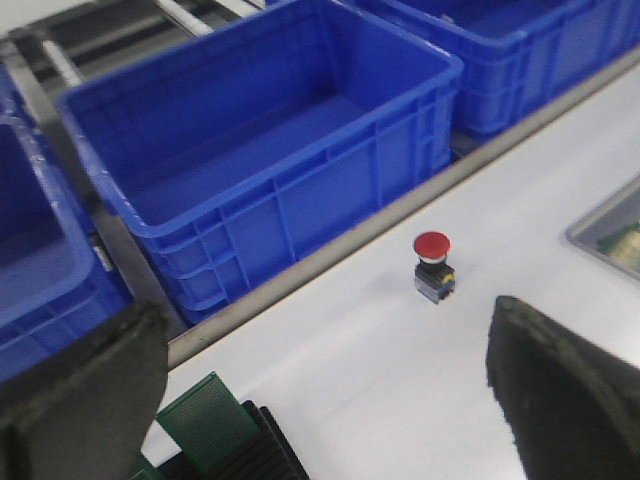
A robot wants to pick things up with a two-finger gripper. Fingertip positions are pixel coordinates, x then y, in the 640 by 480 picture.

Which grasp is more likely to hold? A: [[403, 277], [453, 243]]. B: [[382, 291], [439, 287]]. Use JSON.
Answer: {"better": "A", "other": "misses"}

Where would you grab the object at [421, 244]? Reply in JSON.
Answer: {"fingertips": [[405, 265], [461, 262]]}

